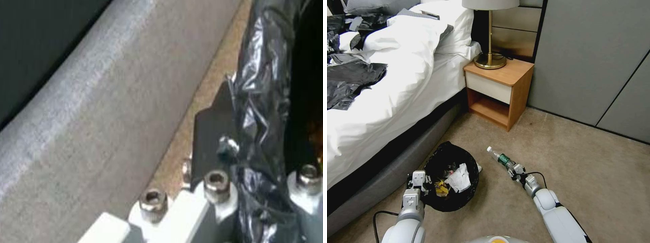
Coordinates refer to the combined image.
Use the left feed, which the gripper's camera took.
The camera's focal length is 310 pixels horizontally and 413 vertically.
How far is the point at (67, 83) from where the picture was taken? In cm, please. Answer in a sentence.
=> The z-distance from the camera to the point at (67, 83) is 29.6 centimeters.
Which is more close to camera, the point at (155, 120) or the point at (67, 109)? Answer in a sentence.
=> Out of the point at (155, 120) and the point at (67, 109), closest to the camera is the point at (67, 109).
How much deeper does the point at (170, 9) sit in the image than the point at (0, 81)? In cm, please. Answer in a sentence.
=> The point at (170, 9) sits deeper in the scene than the point at (0, 81), by 8.4 centimeters.
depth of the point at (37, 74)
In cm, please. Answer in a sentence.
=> The photo places the point at (37, 74) at a depth of 30.0 centimeters.
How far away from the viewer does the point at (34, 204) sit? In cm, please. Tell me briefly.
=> The point at (34, 204) sits 30.5 centimeters from the camera.
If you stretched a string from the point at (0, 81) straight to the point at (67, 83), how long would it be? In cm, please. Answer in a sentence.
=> The estimated distance from the point at (67, 83) to the point at (0, 81) is 5.4 centimeters.
